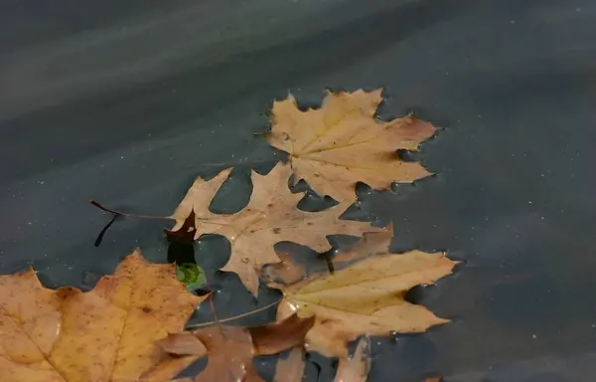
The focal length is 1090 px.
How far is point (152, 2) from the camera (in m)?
0.734
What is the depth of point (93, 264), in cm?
62.5
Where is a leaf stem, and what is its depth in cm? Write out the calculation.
Location: (233, 316)
Endpoints: (187, 328), (280, 300)
Apparent size = sqrt((280 - 187)**2 + (328 - 300)**2) = 97 px
Physical size ~ 5.3 cm
Depth = focal length * physical size / apparent size = 1090 * 5.3 / 97 = 59.6 cm
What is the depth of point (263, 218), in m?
0.622
